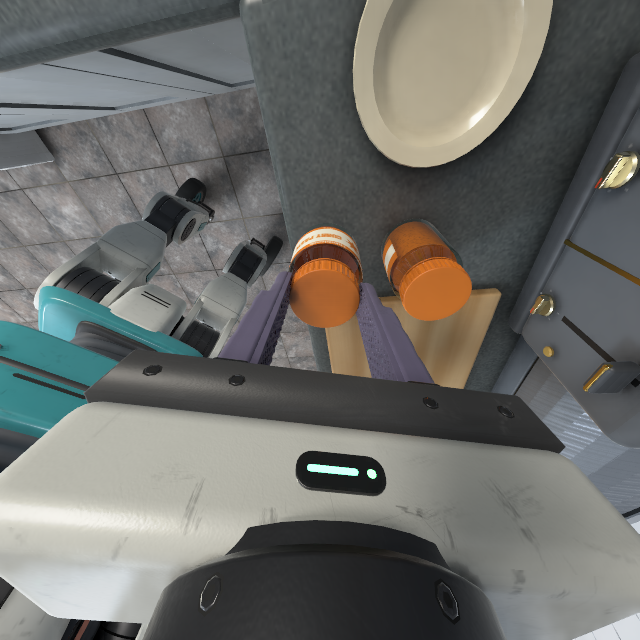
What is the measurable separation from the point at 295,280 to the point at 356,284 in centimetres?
4.6

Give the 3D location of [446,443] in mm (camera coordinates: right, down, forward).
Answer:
(32, 31, 62)

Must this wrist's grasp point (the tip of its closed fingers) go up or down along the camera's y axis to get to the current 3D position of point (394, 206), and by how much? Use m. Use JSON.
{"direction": "up", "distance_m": 0.102}

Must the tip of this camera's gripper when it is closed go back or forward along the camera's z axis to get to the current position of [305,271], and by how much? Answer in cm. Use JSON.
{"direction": "back", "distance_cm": 2.8}

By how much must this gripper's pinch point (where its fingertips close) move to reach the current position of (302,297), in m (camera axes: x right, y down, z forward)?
(-0.018, 0.007, -0.016)

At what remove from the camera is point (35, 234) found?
129.7 cm

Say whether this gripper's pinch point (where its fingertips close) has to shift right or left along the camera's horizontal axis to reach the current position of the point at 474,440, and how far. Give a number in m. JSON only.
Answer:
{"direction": "right", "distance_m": 0.038}

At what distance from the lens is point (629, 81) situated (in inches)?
7.42

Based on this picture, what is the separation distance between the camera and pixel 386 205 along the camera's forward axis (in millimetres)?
273

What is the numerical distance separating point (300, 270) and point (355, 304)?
0.050 m

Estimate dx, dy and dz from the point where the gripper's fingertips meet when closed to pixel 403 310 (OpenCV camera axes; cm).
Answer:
(11.3, 1.1, 13.7)

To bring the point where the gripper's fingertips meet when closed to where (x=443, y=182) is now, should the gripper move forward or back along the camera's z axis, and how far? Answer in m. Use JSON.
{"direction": "forward", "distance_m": 0.049}

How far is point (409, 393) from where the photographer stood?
77mm

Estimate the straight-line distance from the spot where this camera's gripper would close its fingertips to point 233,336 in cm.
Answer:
11.1

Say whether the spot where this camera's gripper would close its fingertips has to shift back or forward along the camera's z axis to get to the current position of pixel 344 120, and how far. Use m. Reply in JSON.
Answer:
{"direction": "forward", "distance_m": 0.021}

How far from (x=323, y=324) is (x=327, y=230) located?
0.085 metres

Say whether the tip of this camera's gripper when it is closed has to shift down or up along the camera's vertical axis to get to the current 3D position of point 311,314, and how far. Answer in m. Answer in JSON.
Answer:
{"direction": "down", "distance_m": 0.020}

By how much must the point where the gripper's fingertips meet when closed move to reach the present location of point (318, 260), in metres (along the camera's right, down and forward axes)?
(-0.005, -0.021, -0.019)

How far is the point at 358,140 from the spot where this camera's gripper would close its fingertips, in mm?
156

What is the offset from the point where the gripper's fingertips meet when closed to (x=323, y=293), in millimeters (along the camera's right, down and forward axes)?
(-1, 4, -20)
